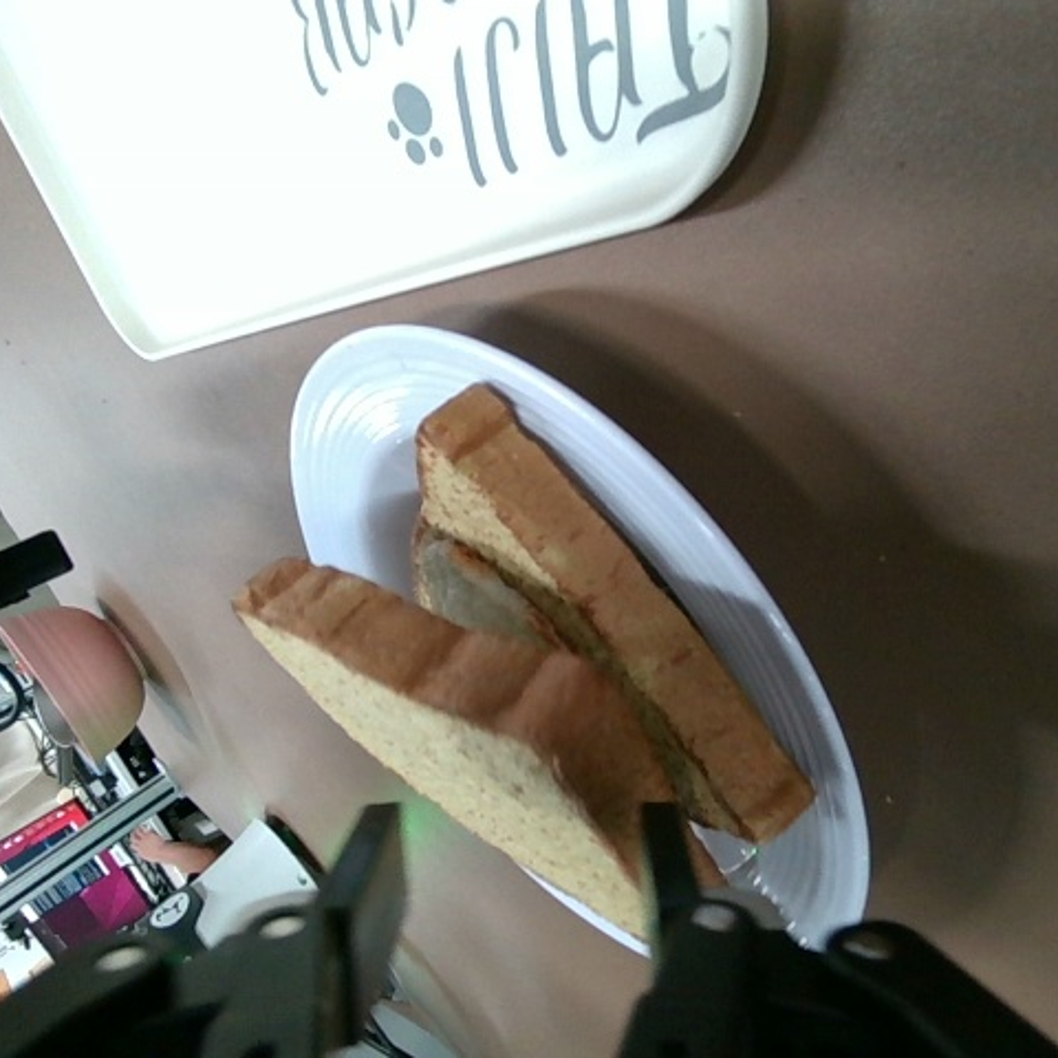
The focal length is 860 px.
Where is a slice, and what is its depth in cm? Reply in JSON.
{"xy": [494, 490], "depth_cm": 18.2}
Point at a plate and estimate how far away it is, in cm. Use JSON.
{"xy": [366, 395], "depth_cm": 23.3}
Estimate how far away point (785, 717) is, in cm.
17.5
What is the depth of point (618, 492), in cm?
17.9
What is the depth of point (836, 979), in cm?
10.5
